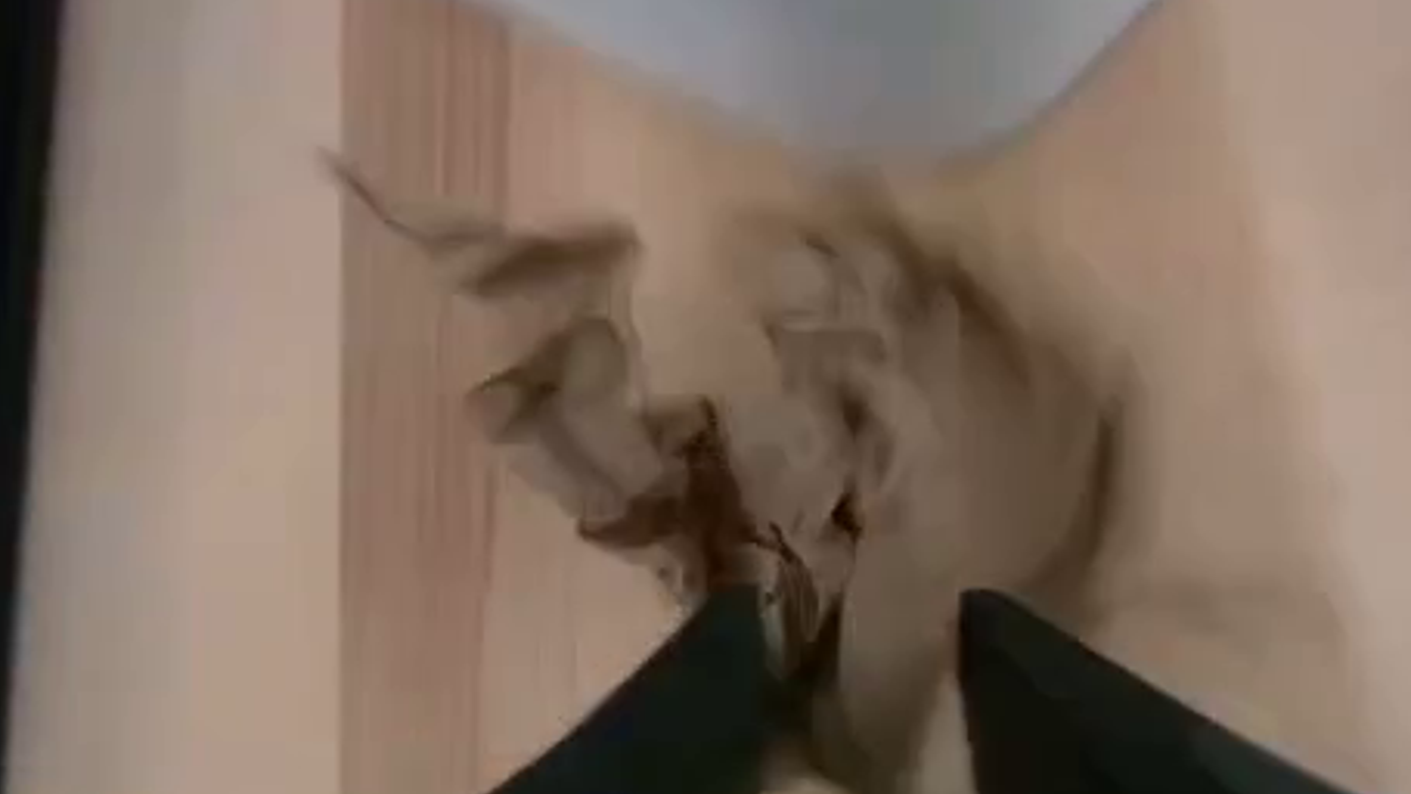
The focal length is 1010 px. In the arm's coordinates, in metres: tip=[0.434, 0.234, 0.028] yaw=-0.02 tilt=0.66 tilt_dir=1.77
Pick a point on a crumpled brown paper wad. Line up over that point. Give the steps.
Crumpled brown paper wad: pixel (814, 426)
Spot straight below the gripper: (890, 652)
Gap right in the picture ≈ -0.009 m
Gap up in the picture ≈ 0.028 m
Picture right, in the arm's axes = (cos(yaw), sin(yaw)) = (cos(-0.02), sin(-0.02)) = (1.000, -0.020)
Picture up, in the arm's axes = (-sin(yaw), cos(yaw)) = (0.020, 1.000)
Move = gap right × picture right + gap up × picture up = -0.009 × (1.000, -0.020) + 0.028 × (0.020, 1.000) = (-0.008, 0.028) m
Target = tip + move = (0.434, 0.234) + (-0.008, 0.028) = (0.426, 0.262) m
Distance to move = √((-0.008)² + 0.028²) = 0.029 m
Lined up to begin with (within 0.02 m)? 0.029 ≥ 0.02, so no
